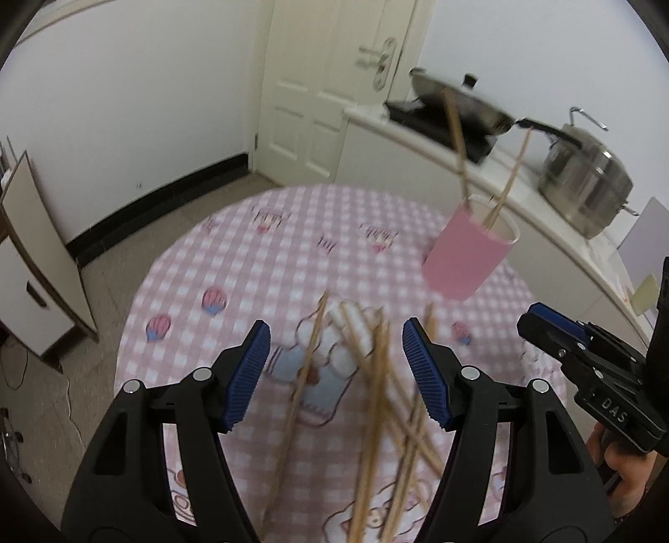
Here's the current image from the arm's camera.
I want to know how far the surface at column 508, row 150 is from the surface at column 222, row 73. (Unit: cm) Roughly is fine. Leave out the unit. 146
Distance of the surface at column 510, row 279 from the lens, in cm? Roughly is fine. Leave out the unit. 35
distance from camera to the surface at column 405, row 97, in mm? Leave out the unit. 856
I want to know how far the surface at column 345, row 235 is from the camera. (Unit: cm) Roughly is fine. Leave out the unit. 34
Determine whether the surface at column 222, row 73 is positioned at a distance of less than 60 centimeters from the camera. No
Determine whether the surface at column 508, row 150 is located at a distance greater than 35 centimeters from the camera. Yes
